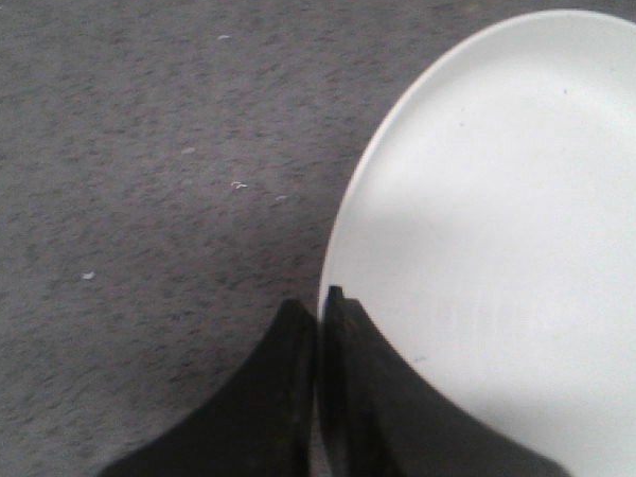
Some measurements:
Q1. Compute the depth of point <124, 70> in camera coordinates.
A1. 29.6 cm

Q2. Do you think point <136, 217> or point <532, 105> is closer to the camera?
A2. Point <532, 105>

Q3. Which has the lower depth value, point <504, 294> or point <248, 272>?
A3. Point <504, 294>

